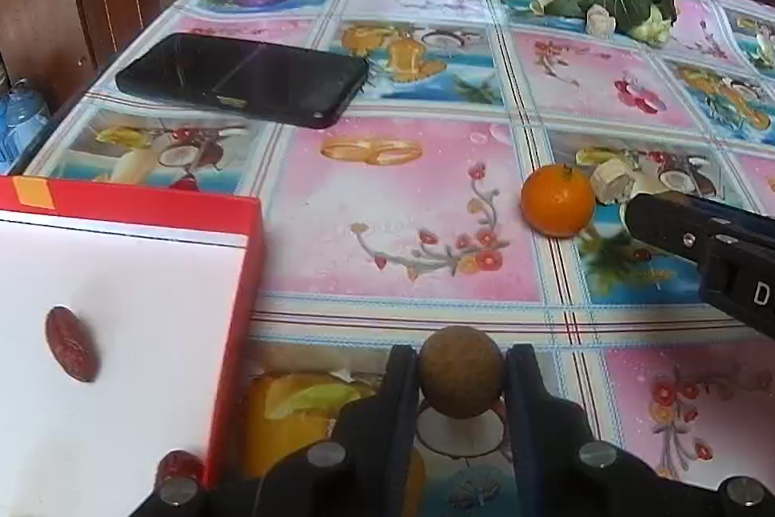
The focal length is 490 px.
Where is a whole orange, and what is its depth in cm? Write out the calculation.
Position in the image: (557, 199)
Edge pixels: (524, 184), (590, 217)
Span in the image = √((590 − 524)² + (217 − 184)²) = 74 px
True span ≈ 3.4 cm
Depth = focal length × true span ÷ span in the image = 490 × 3.4 ÷ 74 = 22.5 cm
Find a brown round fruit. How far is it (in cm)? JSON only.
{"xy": [459, 362], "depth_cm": 11.2}
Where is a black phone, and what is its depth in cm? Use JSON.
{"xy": [259, 80], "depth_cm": 27.8}
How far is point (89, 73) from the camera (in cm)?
109.6
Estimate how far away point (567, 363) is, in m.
0.18
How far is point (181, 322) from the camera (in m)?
0.17
